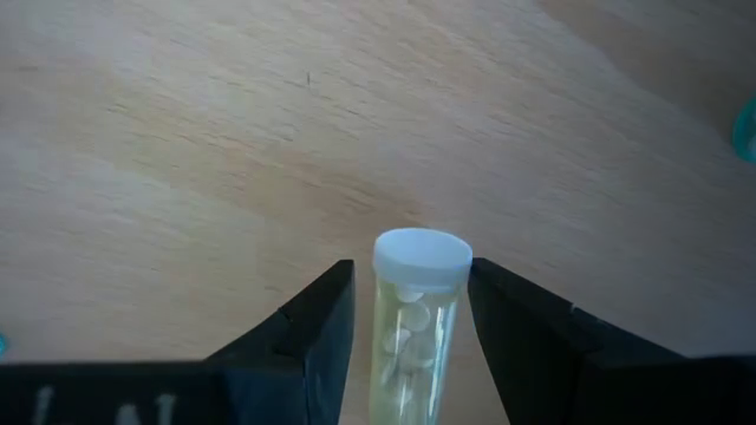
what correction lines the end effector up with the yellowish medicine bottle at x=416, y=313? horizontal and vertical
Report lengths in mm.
0mm right, 9mm down
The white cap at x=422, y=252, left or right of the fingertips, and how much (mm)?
2mm right
